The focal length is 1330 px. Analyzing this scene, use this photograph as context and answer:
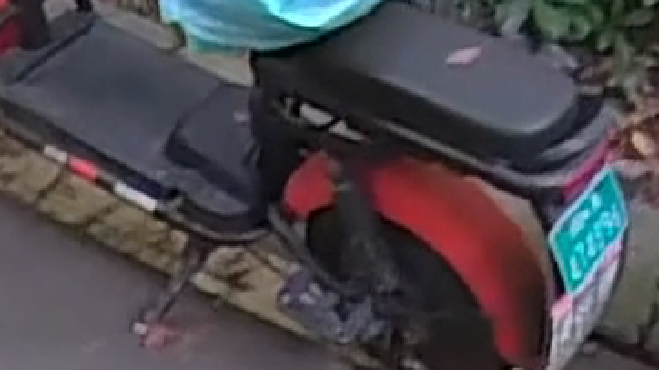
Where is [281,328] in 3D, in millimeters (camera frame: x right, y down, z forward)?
(-69, 205, 1896)

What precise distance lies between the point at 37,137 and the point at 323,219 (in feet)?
1.675

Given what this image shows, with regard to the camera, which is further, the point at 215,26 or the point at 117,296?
the point at 117,296

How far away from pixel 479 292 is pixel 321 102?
314 millimetres

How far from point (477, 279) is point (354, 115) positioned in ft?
0.847

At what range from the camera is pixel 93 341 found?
1872 mm

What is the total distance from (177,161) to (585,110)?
61.5 cm

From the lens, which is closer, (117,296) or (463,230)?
(463,230)

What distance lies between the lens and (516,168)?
1451 millimetres

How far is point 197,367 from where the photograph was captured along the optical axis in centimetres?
182.9

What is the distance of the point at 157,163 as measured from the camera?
1840mm

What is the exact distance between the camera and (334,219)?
1.680 meters

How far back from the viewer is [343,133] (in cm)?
161.3

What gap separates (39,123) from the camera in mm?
1936

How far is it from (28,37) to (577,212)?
908 millimetres

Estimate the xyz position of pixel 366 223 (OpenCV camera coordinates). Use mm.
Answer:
(46, 47, 1657)

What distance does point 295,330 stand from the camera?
1.873 metres

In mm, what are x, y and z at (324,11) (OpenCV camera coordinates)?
(-5, -190, 1464)

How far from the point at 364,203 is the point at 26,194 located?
0.730 meters

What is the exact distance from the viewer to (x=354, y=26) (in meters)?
1.549
